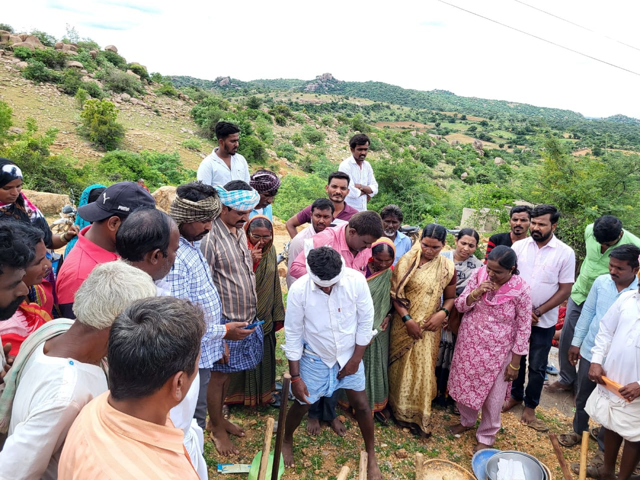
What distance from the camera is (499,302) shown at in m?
3.15

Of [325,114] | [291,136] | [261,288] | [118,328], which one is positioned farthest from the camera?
[325,114]

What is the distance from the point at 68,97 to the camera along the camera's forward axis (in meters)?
16.4

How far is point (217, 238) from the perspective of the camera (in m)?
2.79

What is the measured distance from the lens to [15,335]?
1902 millimetres

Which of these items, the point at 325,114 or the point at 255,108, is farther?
the point at 325,114

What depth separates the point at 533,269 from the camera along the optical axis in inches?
143

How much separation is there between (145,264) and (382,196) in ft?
40.3

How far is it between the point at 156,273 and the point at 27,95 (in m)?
17.7

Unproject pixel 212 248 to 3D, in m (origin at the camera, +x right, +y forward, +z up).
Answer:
(-0.73, 2.75, -0.06)

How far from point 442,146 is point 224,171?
3277cm

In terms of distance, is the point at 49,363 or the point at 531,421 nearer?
the point at 49,363

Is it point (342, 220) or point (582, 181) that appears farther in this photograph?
point (582, 181)

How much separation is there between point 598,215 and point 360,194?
6229 millimetres

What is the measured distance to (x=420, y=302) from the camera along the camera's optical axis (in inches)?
130

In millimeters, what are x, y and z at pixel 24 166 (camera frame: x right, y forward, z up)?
(-6900, 9414, 1726)

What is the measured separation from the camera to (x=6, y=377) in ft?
4.80

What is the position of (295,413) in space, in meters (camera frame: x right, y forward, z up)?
(-0.18, 2.94, -1.27)

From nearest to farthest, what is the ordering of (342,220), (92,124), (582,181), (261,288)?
1. (261,288)
2. (342,220)
3. (582,181)
4. (92,124)

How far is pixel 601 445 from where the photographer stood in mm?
3254

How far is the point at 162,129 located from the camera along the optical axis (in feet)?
57.4

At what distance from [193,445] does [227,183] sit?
262 cm

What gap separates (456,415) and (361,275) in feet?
6.57
